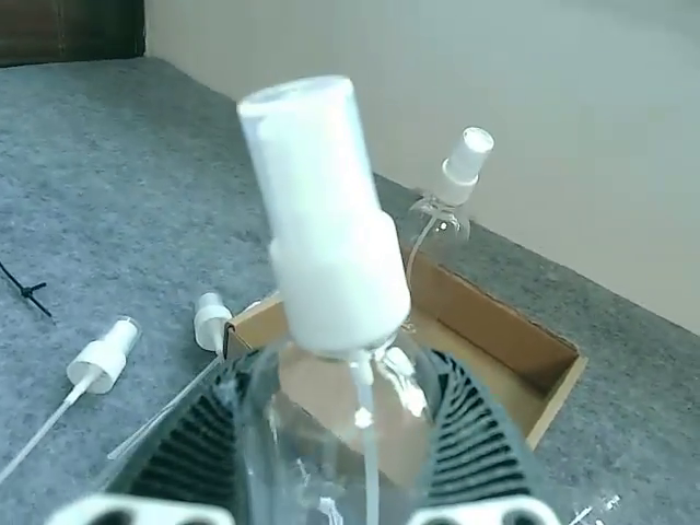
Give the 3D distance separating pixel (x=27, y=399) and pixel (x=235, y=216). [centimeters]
~21.2cm

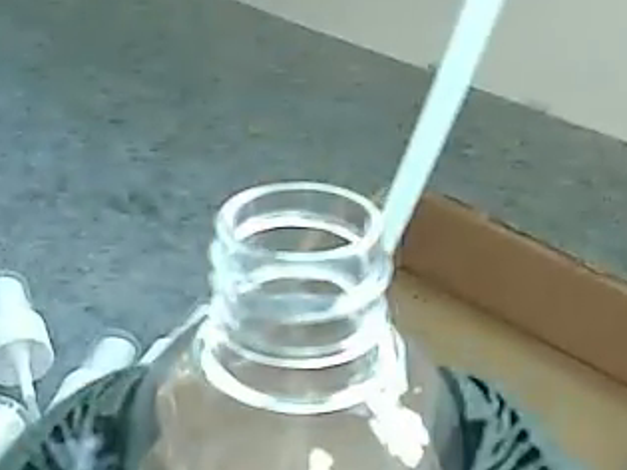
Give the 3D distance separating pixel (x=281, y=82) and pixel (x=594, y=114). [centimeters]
~17.0cm

